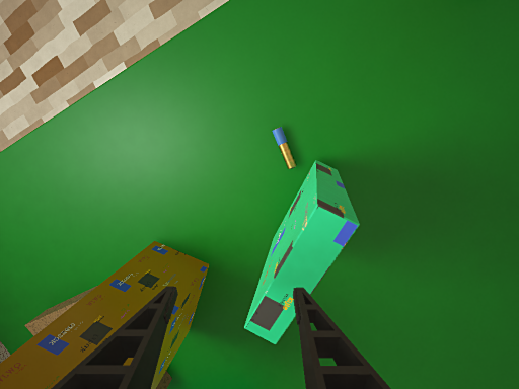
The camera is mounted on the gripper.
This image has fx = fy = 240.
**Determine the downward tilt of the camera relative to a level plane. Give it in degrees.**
Roughly 68°

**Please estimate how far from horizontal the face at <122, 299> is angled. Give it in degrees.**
Roughly 90°

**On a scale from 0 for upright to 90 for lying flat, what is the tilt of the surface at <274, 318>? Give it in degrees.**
Roughly 90°

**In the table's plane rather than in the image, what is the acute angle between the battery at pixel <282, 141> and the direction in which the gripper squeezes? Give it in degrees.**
Roughly 65°

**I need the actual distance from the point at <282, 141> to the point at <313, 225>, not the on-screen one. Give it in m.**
Roughly 0.13 m

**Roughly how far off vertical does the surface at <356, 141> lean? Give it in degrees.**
Roughly 90°

